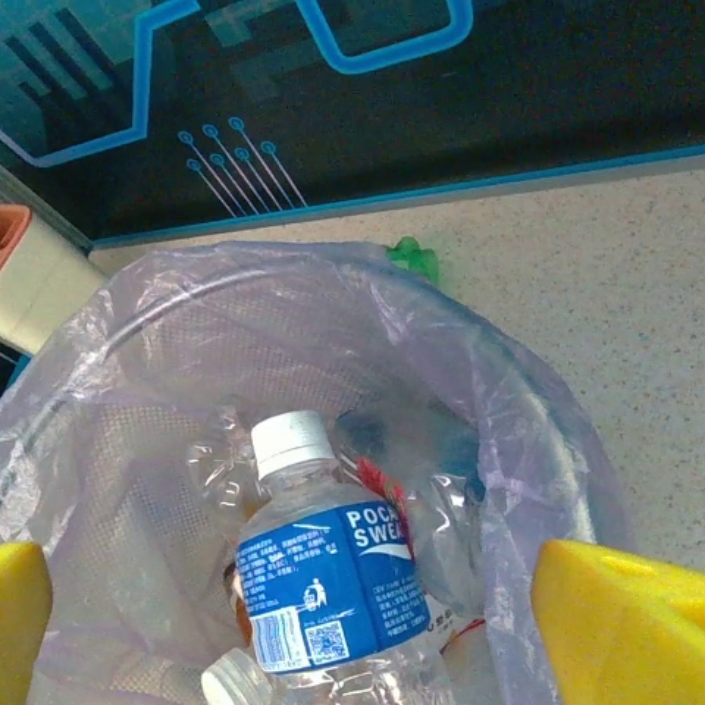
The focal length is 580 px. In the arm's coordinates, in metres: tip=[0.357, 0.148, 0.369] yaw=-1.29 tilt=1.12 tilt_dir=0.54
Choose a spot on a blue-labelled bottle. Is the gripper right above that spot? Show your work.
Blue-labelled bottle: at (323, 580)
Going straight down, the gripper lands at: (563, 695)
Gap right in the image ≈ -0.036 m
Gap up in the image ≈ 0.021 m
Image right, in the arm's axes = (cos(yaw), sin(yaw)) = (cos(-1.29), sin(-1.29)) = (0.277, -0.961)
Image up, in the arm's axes = (-sin(yaw), cos(yaw)) = (0.961, 0.277)
Move = gap right × image right + gap up × image up = -0.036 × (0.277, -0.961) + 0.021 × (0.961, 0.277) = (0.010, 0.040) m
New position = tip + move = (0.357, 0.148) + (0.010, 0.040) = (0.367, 0.188) m
Length of the move = √(0.010² + 0.040²) = 0.041 m
Lined up (within 0.02 m)? 0.041 ≥ 0.02, so no
